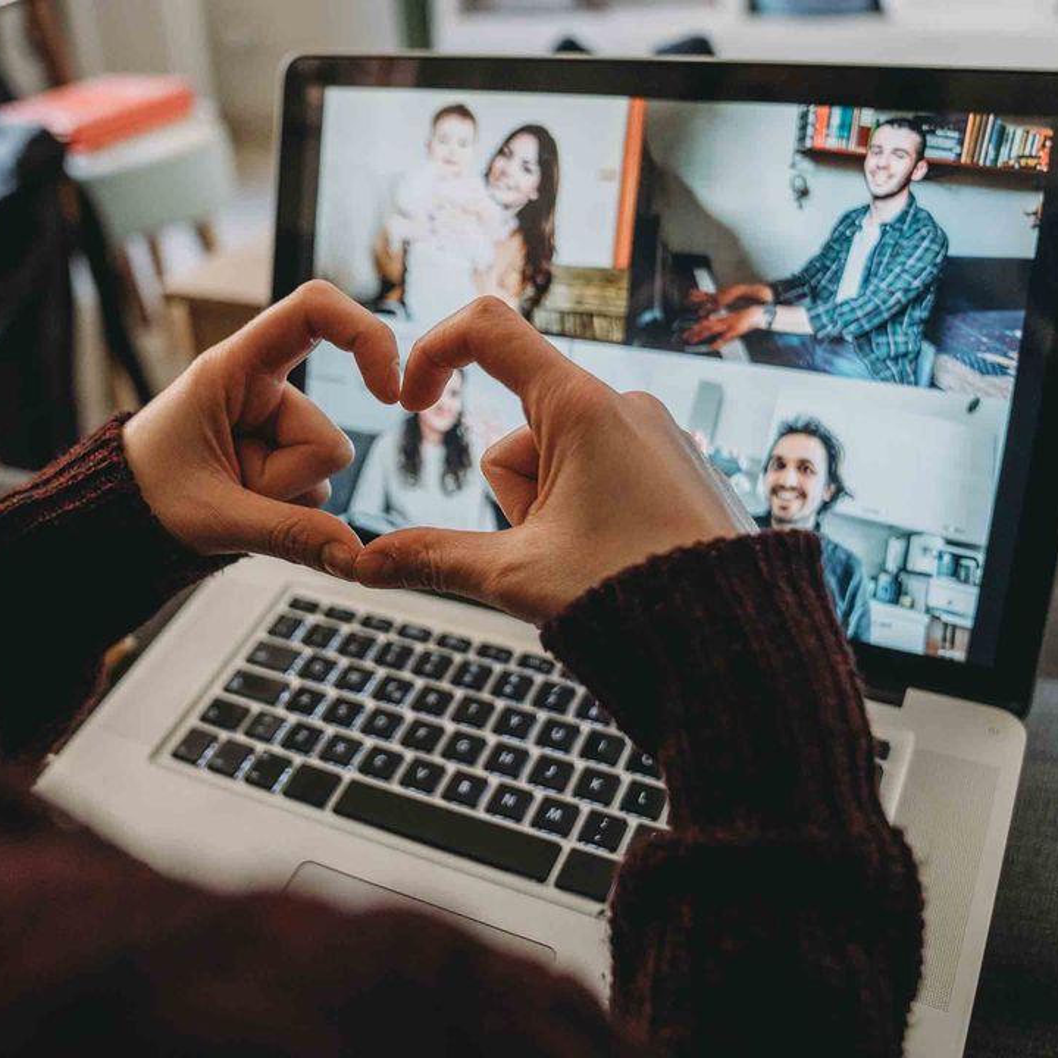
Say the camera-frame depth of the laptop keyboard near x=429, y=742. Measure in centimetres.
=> 53.6
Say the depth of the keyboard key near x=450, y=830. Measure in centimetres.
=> 50.3
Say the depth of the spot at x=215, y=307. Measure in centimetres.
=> 91.5
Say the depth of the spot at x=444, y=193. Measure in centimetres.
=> 56.5
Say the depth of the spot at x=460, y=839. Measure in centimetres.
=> 50.0
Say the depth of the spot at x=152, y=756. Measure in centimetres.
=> 55.4
